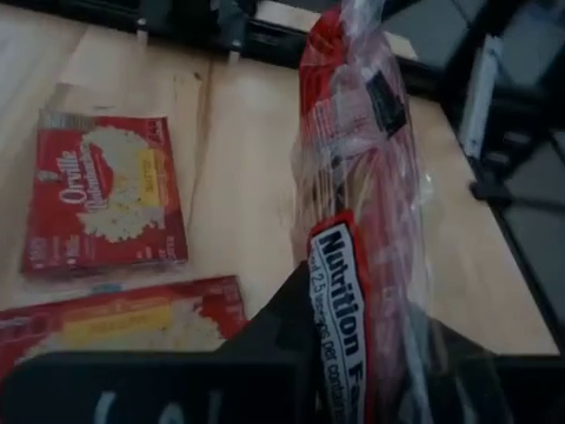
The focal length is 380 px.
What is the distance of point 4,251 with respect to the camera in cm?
26.0

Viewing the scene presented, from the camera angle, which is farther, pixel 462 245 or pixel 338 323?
pixel 462 245

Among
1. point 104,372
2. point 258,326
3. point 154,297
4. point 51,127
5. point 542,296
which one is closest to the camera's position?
point 104,372

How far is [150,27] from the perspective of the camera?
1.438ft

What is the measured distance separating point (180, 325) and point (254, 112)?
0.842 ft

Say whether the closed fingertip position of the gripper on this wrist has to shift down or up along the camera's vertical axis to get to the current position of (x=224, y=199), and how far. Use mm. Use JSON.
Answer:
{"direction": "up", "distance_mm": 31}

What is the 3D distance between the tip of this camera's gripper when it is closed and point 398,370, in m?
0.049

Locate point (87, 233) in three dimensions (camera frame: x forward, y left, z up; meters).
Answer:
(0.274, 0.137, -0.015)

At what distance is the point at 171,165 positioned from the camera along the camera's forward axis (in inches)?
12.96

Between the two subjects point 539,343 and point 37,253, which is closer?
point 37,253

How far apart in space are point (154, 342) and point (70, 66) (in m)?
0.305

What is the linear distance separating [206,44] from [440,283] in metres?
0.376

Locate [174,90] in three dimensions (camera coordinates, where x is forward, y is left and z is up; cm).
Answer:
(41.1, 11.4, 13.0)

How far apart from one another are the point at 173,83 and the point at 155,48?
0.064 metres

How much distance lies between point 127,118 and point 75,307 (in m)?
0.179

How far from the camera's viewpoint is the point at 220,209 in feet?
1.077

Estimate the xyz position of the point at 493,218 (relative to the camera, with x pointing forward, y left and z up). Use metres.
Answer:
(0.422, -0.241, -0.007)

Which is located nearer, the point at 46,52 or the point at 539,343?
the point at 539,343

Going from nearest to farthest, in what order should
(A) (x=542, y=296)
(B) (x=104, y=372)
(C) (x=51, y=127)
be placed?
1. (B) (x=104, y=372)
2. (C) (x=51, y=127)
3. (A) (x=542, y=296)

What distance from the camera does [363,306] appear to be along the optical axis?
0.068 meters

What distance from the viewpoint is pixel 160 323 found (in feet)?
0.802

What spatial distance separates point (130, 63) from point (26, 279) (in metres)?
0.265

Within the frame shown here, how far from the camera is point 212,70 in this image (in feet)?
1.480

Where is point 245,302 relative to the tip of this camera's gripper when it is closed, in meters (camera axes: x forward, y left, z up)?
(0.172, 0.042, -0.046)

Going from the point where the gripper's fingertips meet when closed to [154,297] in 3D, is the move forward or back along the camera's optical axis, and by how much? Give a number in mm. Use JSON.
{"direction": "forward", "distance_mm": 148}

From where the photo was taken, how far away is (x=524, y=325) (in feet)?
1.106

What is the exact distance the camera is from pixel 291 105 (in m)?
0.450
